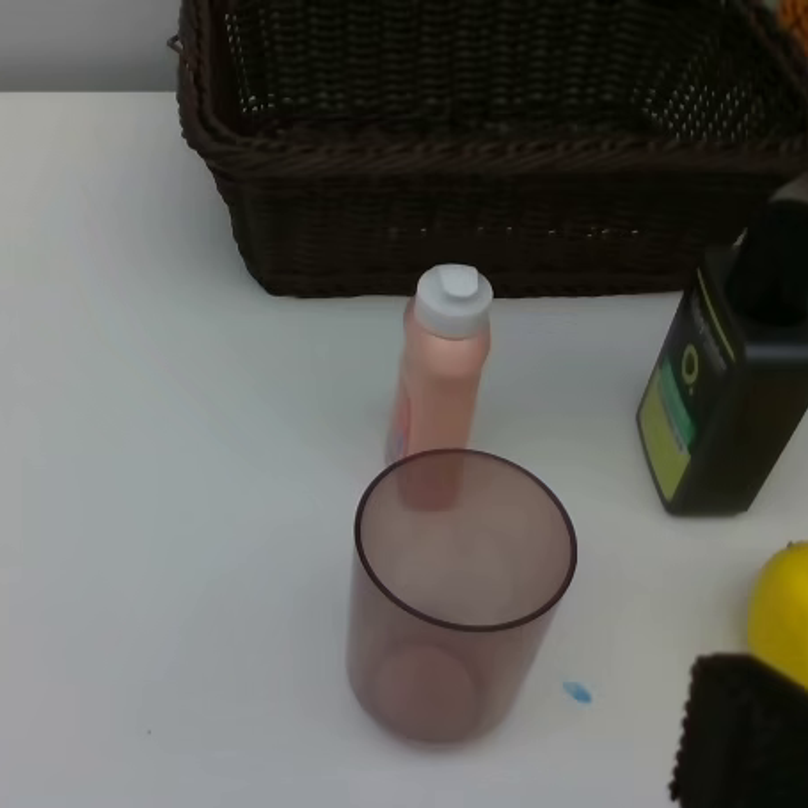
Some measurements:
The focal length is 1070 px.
- If the arm on the image's left takes whichever of the two is further left, which does it take, the lemon or the pink bottle at 448,311?
= the pink bottle
- If you push the lemon sideways from its left side, as seen from the camera, does it move toward the gripper or away from the gripper?
= away from the gripper
- If the camera image were mistakenly flipped horizontally, would the pink bottle at 448,311 appear to the right or left of the gripper?
= left
- Which way does the dark green bottle at 744,359 travel if it's shoved inward, toward the photo's middle, left or right?
= left
